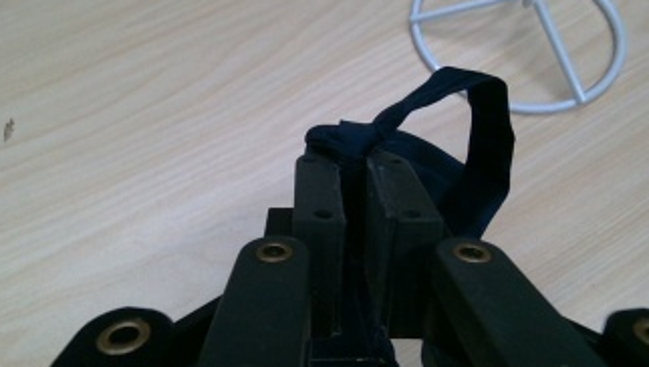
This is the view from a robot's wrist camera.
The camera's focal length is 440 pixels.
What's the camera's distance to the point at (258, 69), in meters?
0.282 m.
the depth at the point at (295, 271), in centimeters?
7.1 cm.
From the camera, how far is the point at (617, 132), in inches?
10.3 in.
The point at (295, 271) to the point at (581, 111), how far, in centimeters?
26.0 cm.
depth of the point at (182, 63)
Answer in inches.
11.2 in.
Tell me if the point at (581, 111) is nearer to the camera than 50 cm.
Yep.
